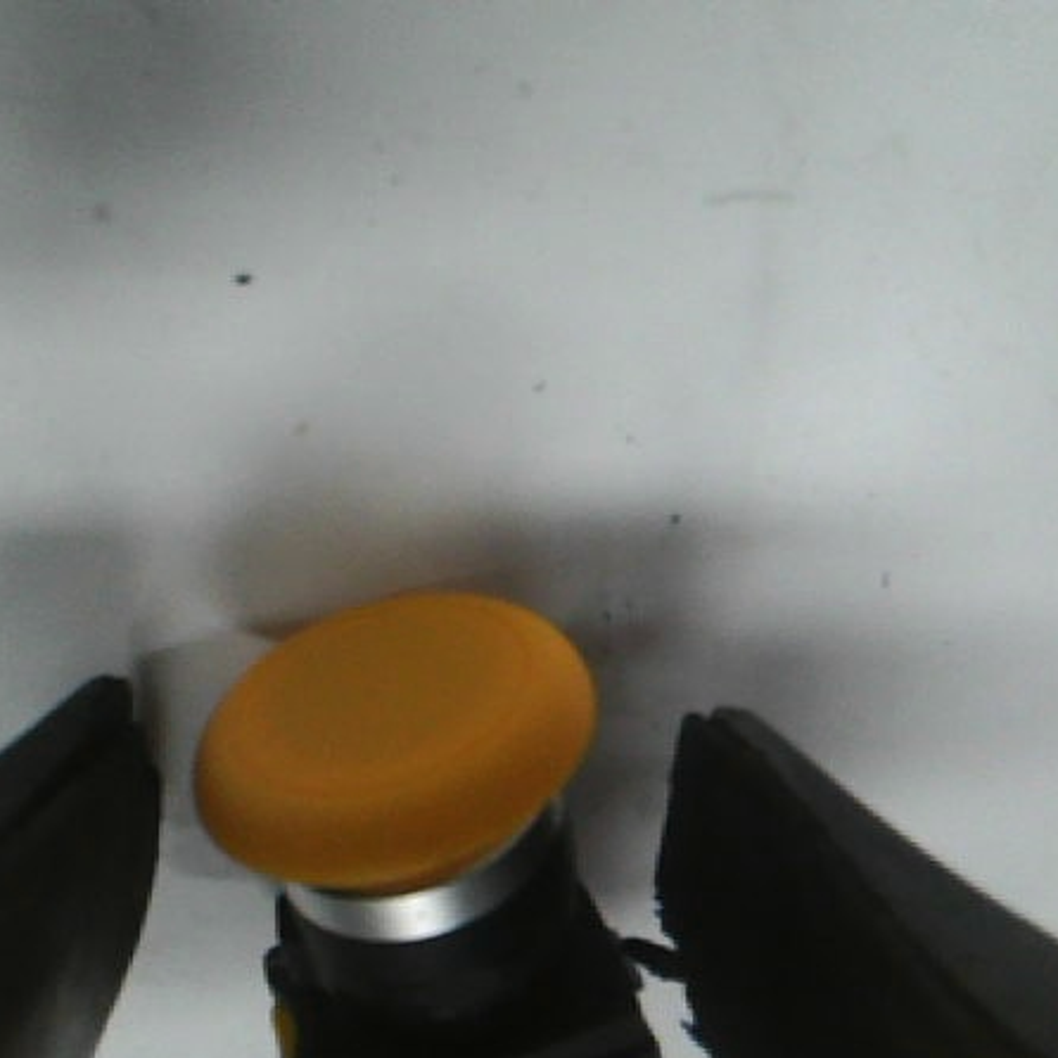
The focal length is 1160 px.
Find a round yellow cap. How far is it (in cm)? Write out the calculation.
Location: (392, 746)
Endpoints: (215, 834), (578, 652)
Size in pixels = sqrt((578 - 215)^2 + (834 - 652)^2) = 406 px
True size ≈ 3.7 cm
Depth = focal length * true size / size in pixels = 1160 * 3.7 / 406 = 10.6 cm
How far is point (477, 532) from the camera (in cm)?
12.7
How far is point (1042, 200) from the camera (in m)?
0.129
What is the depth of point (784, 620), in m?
0.140
